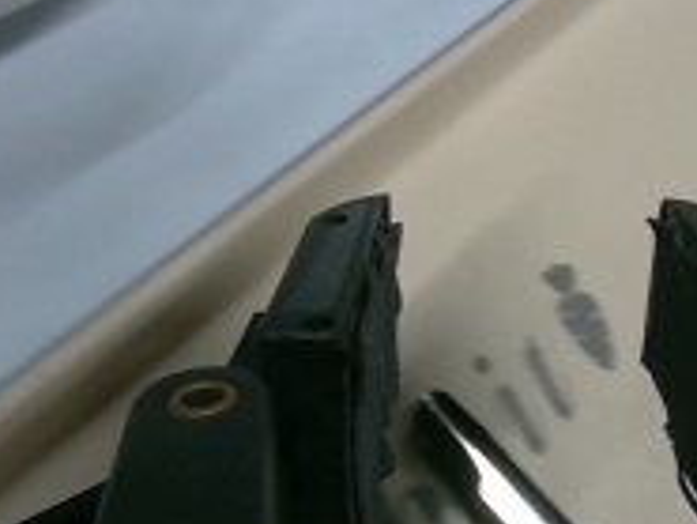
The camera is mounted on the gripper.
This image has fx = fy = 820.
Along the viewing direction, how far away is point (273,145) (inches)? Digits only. 5.7
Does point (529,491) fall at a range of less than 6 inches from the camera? Yes
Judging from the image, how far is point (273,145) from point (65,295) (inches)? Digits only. 1.6
